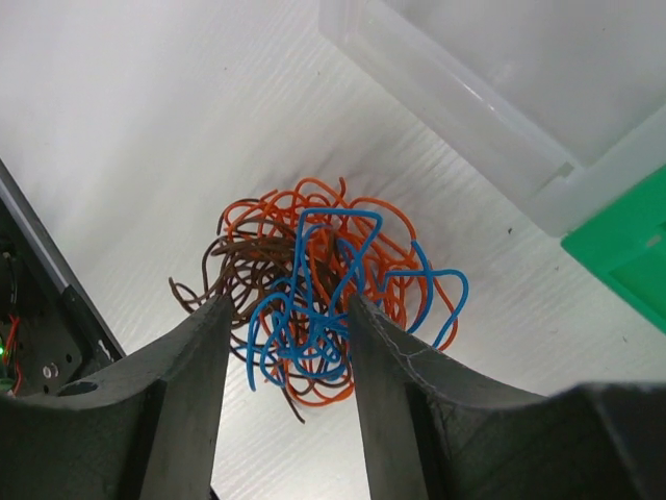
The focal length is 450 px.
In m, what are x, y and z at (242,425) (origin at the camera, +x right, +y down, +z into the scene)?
(-0.051, 0.100, 0.251)

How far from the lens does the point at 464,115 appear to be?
0.507 feet

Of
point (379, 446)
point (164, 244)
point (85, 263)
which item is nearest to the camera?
point (379, 446)

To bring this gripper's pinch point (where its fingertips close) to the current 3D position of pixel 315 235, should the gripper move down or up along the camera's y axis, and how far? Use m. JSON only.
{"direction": "up", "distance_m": 0.023}

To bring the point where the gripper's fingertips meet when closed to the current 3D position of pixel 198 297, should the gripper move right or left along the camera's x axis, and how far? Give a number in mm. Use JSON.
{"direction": "left", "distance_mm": 61}

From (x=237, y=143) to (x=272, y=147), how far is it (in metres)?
0.022

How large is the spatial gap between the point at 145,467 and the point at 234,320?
14.8cm

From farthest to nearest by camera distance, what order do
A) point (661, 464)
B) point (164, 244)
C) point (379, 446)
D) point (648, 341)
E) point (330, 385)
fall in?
point (164, 244) > point (330, 385) > point (648, 341) > point (379, 446) > point (661, 464)

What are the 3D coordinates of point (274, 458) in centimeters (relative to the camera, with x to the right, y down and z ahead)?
(-3.3, 11.5, 24.4)

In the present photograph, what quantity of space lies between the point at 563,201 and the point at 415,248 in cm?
6.4

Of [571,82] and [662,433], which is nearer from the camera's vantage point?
[662,433]

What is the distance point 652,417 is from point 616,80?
0.171 metres

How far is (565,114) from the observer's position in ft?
0.577

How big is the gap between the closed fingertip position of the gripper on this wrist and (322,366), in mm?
62

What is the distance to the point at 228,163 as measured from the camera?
0.783 feet

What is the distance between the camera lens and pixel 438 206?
0.198 m

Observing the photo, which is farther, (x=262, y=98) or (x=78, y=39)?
(x=78, y=39)

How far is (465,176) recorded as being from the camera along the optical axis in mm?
193

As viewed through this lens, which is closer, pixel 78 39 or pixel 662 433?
pixel 662 433

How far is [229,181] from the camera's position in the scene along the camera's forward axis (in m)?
0.239

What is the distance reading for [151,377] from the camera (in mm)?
77

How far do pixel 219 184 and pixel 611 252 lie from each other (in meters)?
0.181

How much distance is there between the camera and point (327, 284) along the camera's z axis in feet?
0.606

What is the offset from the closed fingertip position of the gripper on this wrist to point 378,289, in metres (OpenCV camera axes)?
(0.035, 0.000, 0.050)

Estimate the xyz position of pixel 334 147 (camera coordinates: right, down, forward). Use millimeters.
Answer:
(0, -48, 214)

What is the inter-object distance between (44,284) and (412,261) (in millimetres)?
260

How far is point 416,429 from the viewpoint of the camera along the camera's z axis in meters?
0.070
